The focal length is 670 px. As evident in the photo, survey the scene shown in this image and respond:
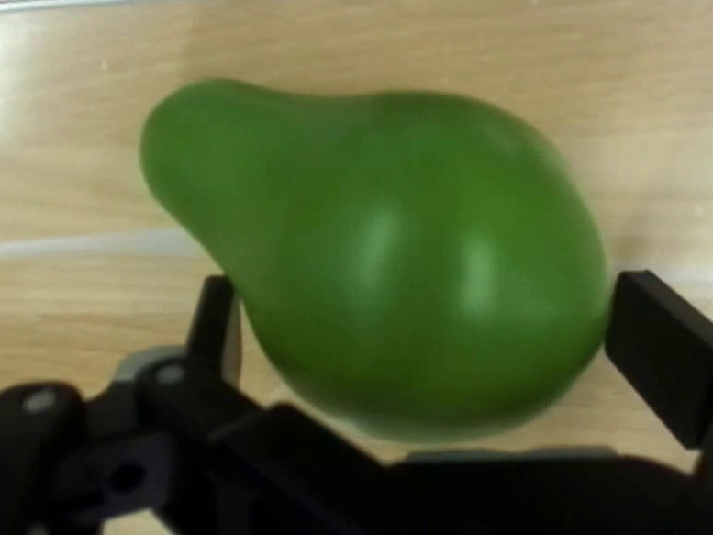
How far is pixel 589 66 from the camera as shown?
157mm

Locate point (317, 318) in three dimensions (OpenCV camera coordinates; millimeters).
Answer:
(-7, 10, 126)

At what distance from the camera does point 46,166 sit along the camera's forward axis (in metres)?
0.171

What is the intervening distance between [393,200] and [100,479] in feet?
0.218

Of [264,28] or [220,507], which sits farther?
[264,28]

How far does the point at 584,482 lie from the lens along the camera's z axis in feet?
0.290

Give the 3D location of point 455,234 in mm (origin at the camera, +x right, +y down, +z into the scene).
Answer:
(17, -6, 120)

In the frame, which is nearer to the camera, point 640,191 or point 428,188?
point 428,188

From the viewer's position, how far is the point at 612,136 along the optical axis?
0.526 feet

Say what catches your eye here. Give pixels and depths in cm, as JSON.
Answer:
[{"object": "glossy green pear-shaped fruit", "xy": [399, 251], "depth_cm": 12.0}]

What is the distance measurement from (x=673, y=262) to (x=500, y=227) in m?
0.068

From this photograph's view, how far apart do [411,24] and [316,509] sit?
0.389ft

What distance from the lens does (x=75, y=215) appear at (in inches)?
6.80

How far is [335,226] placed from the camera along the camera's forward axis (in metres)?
0.123

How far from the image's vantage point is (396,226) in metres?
0.120

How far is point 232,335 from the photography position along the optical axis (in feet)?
0.435

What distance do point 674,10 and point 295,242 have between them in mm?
101

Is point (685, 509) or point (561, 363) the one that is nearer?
point (685, 509)
